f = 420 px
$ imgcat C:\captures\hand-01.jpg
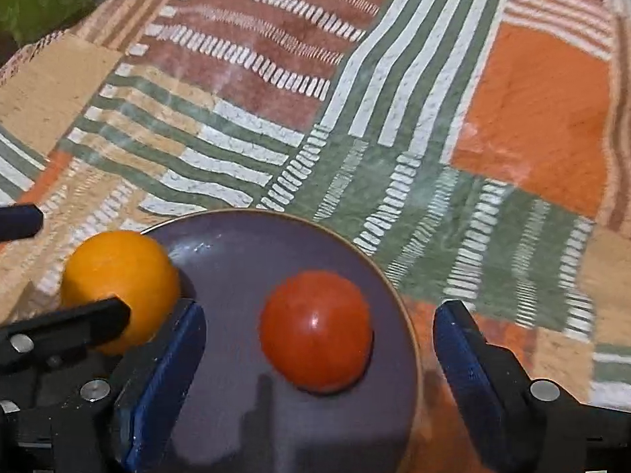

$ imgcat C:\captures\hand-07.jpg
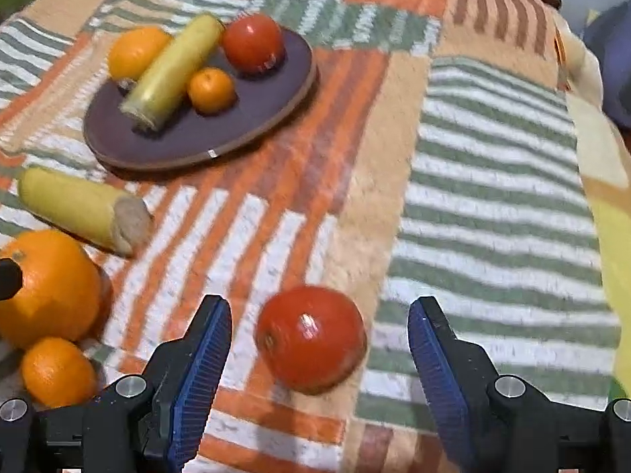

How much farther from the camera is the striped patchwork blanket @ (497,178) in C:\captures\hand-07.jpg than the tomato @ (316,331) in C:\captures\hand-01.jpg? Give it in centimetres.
9.1 cm

